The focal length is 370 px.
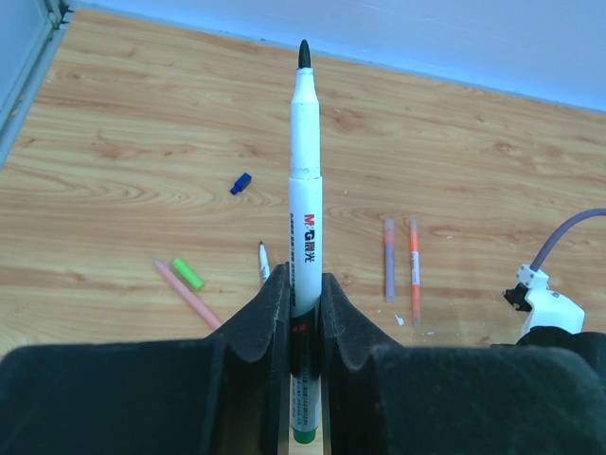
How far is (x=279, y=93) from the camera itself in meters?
0.596

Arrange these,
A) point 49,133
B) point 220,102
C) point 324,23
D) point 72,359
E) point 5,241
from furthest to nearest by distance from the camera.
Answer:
point 324,23
point 220,102
point 49,133
point 5,241
point 72,359

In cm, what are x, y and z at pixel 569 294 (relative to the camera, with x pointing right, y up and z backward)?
(38.5, -9.3, -53.9)

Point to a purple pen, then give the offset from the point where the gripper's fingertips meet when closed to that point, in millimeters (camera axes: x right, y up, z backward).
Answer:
(389, 258), offset (106, -17, -335)

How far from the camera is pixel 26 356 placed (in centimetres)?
3.4

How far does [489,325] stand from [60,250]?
20.67 inches

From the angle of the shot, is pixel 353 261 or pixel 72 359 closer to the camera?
pixel 72 359

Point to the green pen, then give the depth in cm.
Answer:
(304, 171), 10.2 cm

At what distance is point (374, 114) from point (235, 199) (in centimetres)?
29.6

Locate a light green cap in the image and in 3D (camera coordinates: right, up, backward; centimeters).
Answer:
(187,273), at (-13.4, -4.7, -41.0)

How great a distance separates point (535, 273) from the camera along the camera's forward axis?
0.364m

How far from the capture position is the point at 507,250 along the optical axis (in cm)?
55.1

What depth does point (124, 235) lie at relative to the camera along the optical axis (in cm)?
42.4

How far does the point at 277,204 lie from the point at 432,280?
23.0cm

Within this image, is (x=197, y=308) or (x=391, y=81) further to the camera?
(x=391, y=81)

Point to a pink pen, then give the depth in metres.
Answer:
(189, 294), 0.404 metres

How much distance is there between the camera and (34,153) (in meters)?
0.446

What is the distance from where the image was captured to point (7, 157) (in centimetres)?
43.6

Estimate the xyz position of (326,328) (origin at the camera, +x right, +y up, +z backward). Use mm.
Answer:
(4, -23, -89)

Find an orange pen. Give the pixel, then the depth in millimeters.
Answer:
(414, 270), 487 millimeters

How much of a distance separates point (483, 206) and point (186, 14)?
23.14 inches

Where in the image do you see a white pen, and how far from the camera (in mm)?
(264, 263), 442 mm

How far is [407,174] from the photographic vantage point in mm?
577
